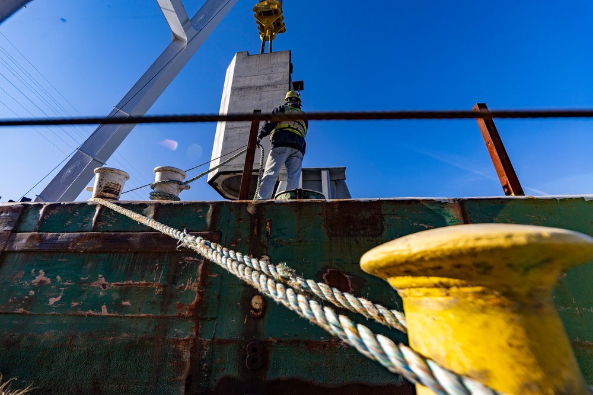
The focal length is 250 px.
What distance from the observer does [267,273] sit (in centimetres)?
141

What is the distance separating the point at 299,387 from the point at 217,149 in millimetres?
7221

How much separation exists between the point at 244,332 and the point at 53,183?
7.33 m

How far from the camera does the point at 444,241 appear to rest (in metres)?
0.56

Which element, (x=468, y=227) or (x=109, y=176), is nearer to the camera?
(x=468, y=227)

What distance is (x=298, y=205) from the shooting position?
8.45ft

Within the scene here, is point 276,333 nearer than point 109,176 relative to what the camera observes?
Yes

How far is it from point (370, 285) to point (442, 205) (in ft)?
3.47

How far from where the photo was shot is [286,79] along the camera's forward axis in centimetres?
858

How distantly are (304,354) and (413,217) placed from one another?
1550mm

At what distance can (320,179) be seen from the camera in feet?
22.2

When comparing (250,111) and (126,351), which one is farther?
(250,111)

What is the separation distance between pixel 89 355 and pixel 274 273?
2.06 m

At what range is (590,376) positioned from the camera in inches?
73.2

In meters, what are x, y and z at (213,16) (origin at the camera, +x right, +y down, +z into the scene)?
(-3.19, -6.93, 9.75)

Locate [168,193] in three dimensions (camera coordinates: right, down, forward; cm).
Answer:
(-185, -5, 367)

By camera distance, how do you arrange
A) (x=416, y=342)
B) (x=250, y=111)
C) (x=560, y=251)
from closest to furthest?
(x=560, y=251)
(x=416, y=342)
(x=250, y=111)

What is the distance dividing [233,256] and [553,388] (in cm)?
150

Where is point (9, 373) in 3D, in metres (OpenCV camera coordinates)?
(-2.48, 1.52, 2.20)

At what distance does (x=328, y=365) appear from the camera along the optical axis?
1.98 meters

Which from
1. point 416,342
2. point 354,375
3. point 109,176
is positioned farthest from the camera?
point 109,176

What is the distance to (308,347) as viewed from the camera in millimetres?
2035

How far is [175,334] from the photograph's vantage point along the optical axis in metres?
2.16
